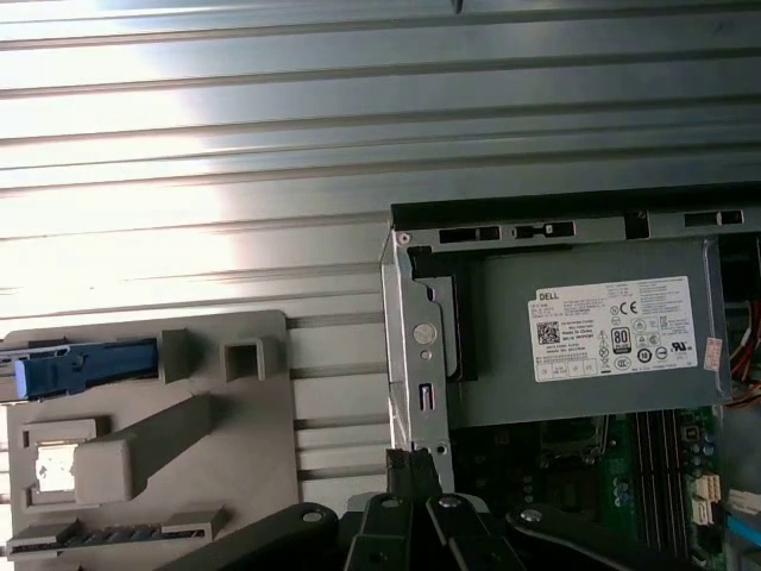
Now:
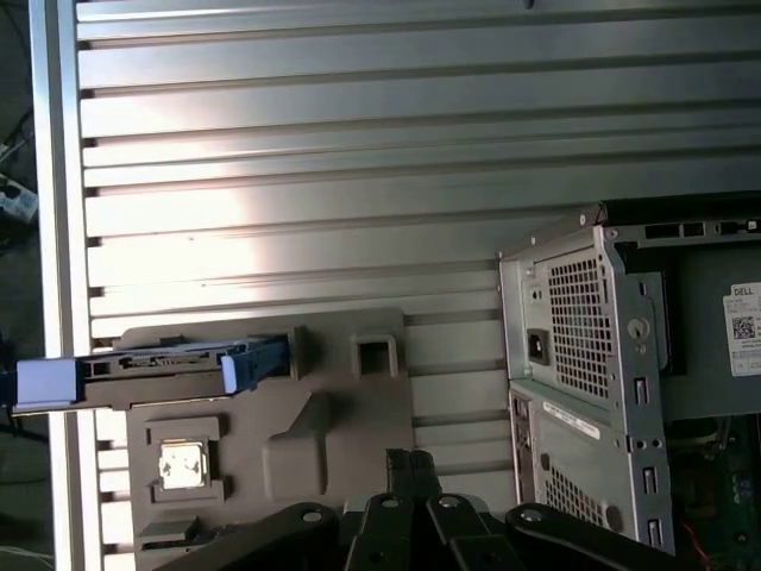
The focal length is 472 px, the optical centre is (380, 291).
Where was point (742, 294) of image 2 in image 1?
[547, 299]
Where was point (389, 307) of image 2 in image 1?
[271, 310]
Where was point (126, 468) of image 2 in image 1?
[7, 471]
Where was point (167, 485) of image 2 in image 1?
[43, 488]
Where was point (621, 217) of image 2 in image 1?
[411, 221]
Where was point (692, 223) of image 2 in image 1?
[487, 226]
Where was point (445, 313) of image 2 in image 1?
[328, 316]
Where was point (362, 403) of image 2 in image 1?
[243, 406]
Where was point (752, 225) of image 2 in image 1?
[549, 229]
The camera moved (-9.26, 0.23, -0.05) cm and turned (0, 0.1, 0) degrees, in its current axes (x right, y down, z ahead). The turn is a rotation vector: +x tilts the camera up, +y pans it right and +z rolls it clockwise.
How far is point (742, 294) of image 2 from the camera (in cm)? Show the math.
In image 1: (547, 299)
Lens distortion: small
Without the rotation = (547, 299) rotated by (0, -0.1, 0) degrees = (546, 299)
Shift in x = 546 - 742 = -196 px
Pixels from centre = 546 - 380 = 166 px
Depth = (focal length * move right - pixels from centre * move ahead) / shift = (472 * (-9.26) - 166 * (-0.05)) / (-196) = (-4370.72 - (-8.3)) / (-196) = -4362.42 / (-196) = 22.3 cm
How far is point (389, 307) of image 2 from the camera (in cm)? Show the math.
In image 1: (271, 310)
Lens distortion: small
Without the rotation = (271, 310) rotated by (0, -0.1, 0) degrees = (270, 310)
Shift in x = 270 - 389 = -119 px
Pixels from centre = 270 - 380 = -110 px
Depth = (focal length * move right - pixels from centre * move ahead) / shift = (472 * (-9.26) - (-110) * (-0.05)) / (-119) = (-4370.72 - 5.5) / (-119) = -4376.22 / (-119) = 36.8 cm
